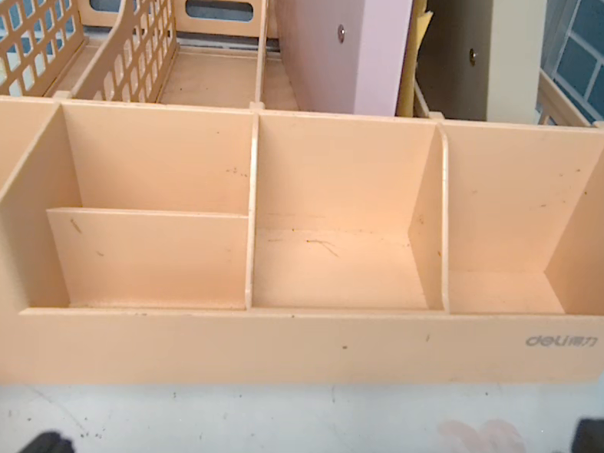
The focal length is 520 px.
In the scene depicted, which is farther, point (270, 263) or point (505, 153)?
point (270, 263)

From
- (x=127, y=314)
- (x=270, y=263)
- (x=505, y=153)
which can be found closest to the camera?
(x=127, y=314)

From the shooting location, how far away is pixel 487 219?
25.7 cm

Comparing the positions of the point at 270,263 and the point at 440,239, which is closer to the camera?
the point at 440,239

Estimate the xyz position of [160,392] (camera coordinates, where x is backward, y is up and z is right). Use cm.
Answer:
(-23.7, -6.5, -6.1)

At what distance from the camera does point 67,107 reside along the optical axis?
0.692 feet

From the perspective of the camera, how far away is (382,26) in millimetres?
205

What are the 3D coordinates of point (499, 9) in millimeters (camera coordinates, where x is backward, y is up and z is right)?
(-199, 82, 80)

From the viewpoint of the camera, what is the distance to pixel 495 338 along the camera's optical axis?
221 millimetres

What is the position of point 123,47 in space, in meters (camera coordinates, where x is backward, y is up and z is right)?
(-0.312, 0.105, -0.112)

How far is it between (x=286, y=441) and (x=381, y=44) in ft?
0.523

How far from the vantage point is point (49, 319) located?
206 millimetres

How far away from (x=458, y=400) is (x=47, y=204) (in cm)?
19.5

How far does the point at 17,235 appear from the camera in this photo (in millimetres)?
187

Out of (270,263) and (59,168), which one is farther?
(270,263)

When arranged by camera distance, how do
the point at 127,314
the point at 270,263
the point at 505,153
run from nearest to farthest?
the point at 127,314 → the point at 505,153 → the point at 270,263

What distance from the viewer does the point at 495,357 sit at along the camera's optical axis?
23.2 centimetres

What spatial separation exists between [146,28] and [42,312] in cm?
22.1

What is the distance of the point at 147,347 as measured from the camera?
22.1 cm

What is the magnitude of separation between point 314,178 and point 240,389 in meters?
0.093

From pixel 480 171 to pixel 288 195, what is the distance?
3.49 inches

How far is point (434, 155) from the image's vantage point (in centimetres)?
22.1

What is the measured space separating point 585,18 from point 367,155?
0.349 metres
